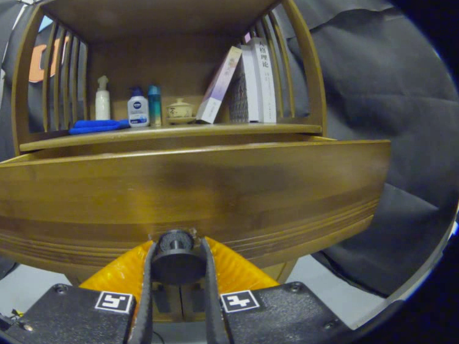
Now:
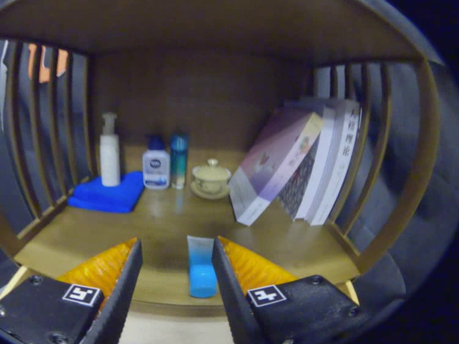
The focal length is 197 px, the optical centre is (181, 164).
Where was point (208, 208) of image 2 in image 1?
[180, 125]
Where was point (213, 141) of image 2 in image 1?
[179, 89]
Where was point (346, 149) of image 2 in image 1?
[264, 63]
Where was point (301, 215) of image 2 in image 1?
[254, 117]
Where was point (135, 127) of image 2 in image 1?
[121, 87]
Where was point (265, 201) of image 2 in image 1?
[217, 100]
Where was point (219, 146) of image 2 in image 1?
[184, 93]
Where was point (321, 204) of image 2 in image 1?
[264, 103]
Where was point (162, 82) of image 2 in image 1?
[139, 56]
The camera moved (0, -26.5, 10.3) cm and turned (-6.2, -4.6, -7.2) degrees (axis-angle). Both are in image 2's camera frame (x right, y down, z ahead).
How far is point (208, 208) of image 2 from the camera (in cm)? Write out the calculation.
Match in image 1: (180, 125)
Lens distortion: too large to triangulate
Estimated depth ≈ 37.8 cm
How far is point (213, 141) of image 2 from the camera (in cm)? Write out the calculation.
Match in image 1: (179, 89)
Lens distortion: too large to triangulate
Estimated depth ≈ 43.9 cm
